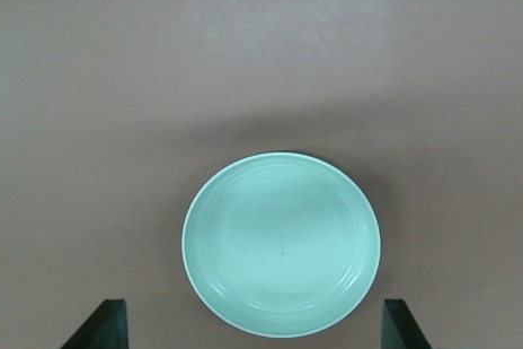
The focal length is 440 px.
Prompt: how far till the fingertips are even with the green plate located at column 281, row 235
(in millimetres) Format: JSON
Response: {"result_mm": 285}

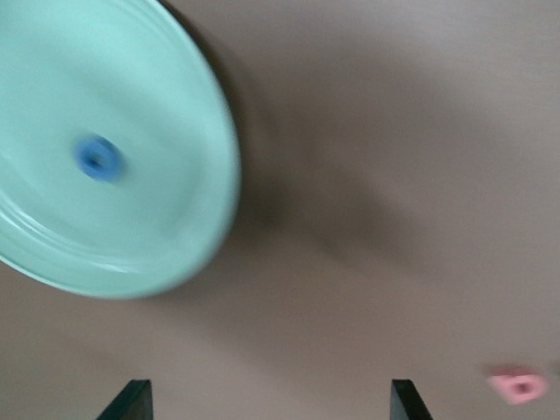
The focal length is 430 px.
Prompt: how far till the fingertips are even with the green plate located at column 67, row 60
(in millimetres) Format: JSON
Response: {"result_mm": 79}

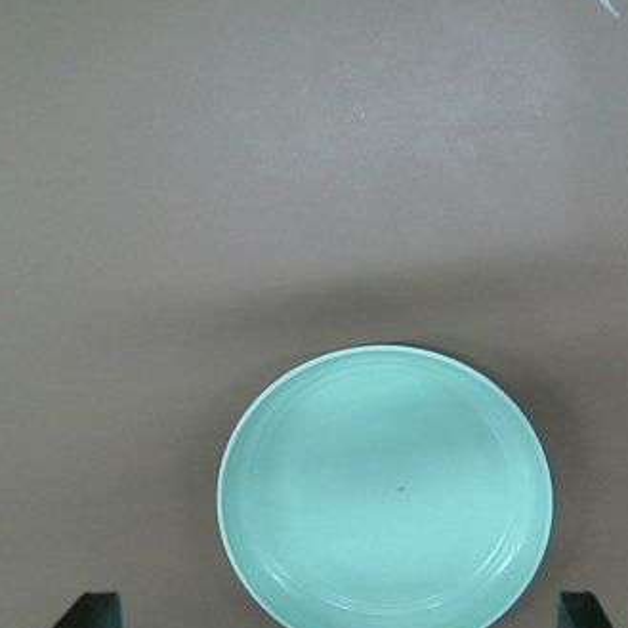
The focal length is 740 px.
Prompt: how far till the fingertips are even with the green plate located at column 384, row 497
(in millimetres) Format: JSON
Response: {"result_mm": 286}

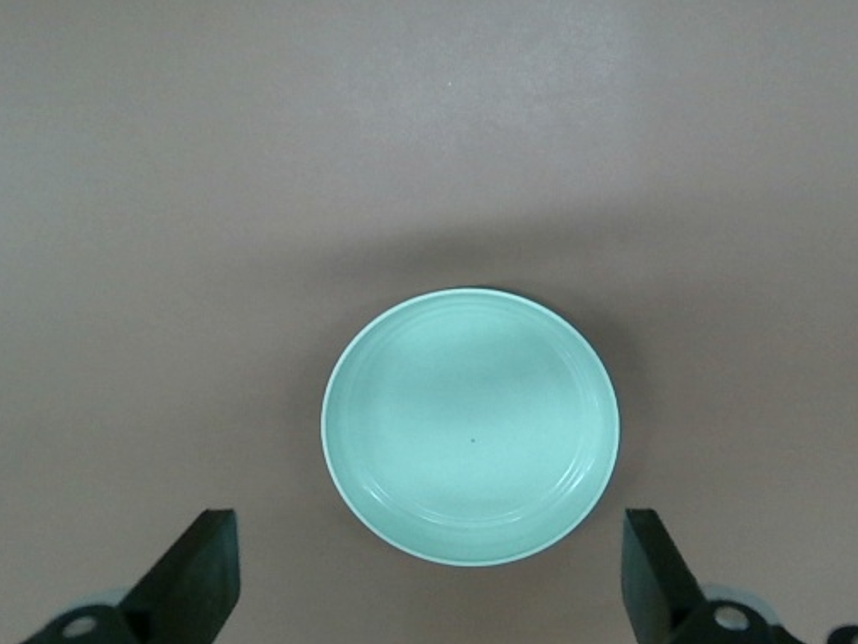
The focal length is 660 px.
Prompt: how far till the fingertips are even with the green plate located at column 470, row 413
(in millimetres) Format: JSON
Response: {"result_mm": 284}

